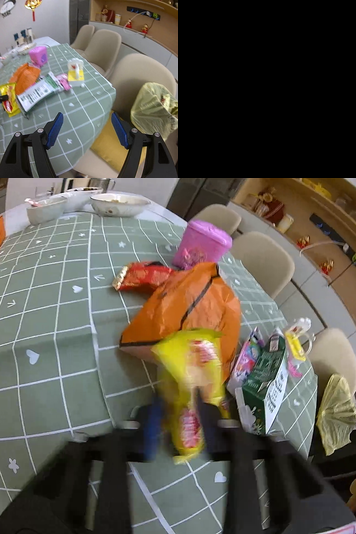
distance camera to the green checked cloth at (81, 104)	25 cm
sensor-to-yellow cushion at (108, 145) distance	35 cm
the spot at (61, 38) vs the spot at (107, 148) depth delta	144 cm
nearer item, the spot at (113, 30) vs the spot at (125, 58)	the spot at (125, 58)
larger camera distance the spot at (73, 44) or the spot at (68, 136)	the spot at (73, 44)
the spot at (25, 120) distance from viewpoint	19 cm
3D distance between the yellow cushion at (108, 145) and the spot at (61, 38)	226 cm
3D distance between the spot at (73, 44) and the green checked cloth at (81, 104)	136 cm
